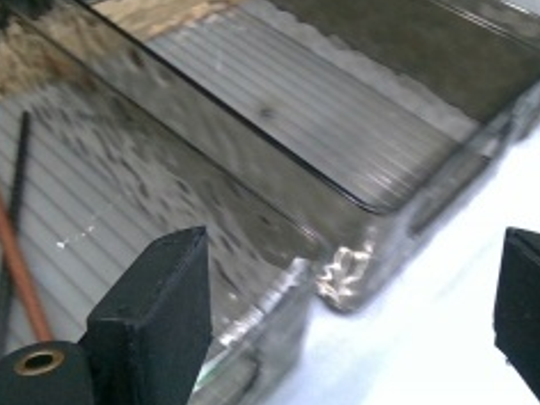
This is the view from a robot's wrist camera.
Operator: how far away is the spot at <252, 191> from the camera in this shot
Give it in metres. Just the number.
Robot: 0.176
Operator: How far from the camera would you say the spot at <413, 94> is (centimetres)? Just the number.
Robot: 33.1
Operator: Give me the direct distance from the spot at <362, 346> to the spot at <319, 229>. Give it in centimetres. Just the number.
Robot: 6.3
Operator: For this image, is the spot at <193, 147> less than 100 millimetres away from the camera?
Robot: no
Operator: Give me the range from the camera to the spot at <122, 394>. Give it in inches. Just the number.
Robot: 2.8
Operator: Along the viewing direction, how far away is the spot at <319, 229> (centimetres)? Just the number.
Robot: 20.0
